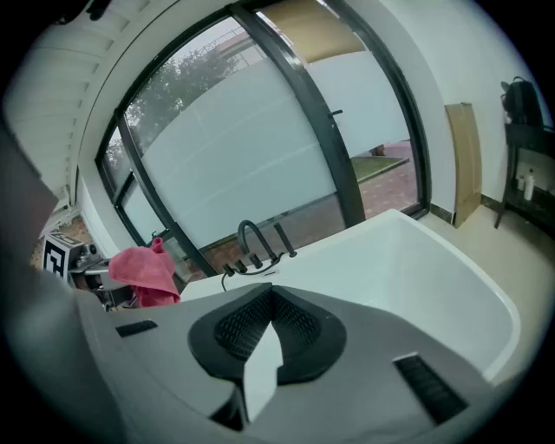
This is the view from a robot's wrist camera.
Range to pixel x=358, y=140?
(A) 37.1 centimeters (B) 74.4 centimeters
B

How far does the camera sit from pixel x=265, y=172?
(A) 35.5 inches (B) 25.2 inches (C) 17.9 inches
A

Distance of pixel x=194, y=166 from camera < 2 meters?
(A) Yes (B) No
A

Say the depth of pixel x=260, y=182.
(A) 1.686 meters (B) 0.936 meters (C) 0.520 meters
B

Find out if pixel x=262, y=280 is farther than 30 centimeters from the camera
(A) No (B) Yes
B

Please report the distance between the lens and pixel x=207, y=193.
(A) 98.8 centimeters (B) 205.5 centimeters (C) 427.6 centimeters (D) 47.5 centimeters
A

